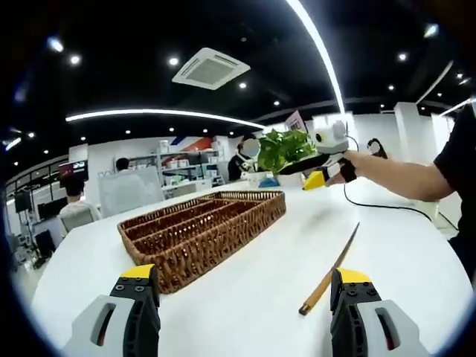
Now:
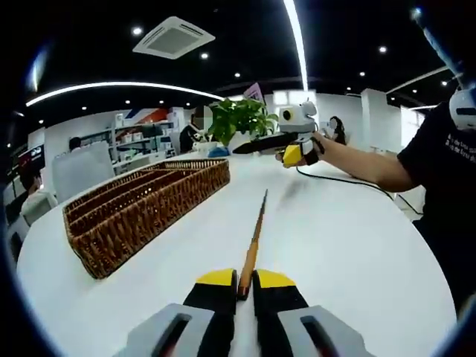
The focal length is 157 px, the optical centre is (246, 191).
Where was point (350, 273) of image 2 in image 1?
hidden
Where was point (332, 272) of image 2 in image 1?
hidden
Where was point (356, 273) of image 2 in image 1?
hidden
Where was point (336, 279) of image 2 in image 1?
hidden
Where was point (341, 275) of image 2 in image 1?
hidden
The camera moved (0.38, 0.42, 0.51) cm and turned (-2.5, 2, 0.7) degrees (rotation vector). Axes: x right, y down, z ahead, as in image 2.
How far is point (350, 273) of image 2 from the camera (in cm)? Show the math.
In image 1: hidden, so can't triangulate
Depth by eye ~ 11.4 cm
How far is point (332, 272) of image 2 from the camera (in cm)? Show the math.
In image 1: hidden, so can't triangulate
Depth by eye ~ 12.4 cm
